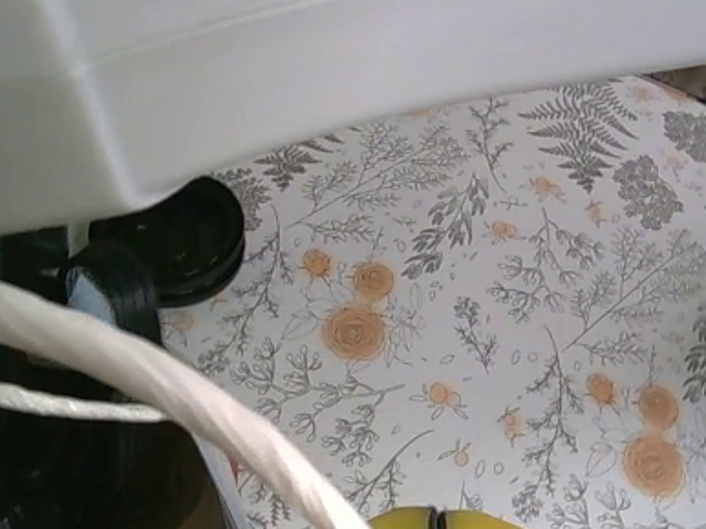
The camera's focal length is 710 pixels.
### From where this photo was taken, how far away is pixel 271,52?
7.7 centimeters

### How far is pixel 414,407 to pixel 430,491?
5.1 centimeters

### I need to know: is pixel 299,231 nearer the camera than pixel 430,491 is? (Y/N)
N

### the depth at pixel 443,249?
49.4 centimeters

